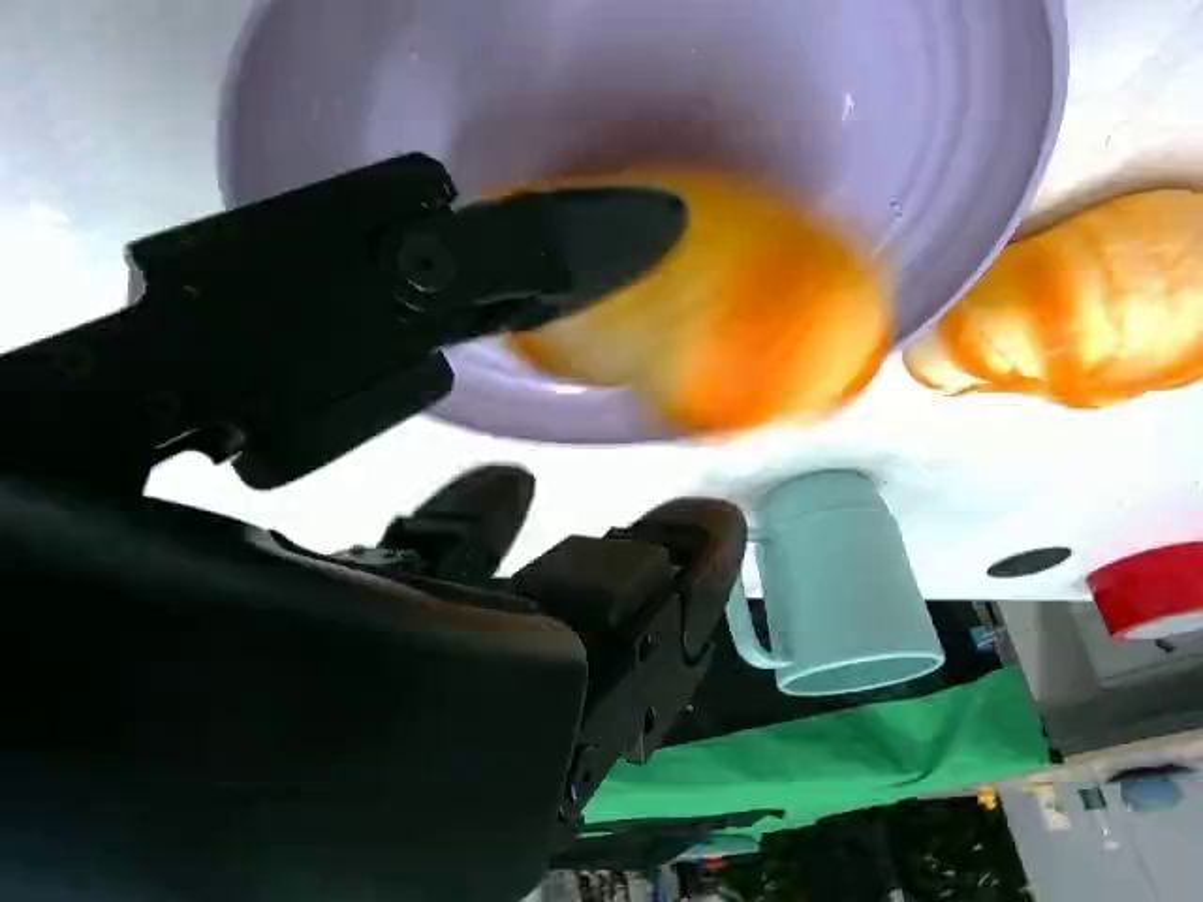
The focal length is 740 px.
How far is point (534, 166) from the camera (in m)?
0.19
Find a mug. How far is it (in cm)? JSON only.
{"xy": [850, 621], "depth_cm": 32.4}
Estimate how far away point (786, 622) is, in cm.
34.0
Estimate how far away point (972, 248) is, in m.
0.20
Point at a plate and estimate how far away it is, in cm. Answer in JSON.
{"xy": [905, 117], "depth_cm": 18.0}
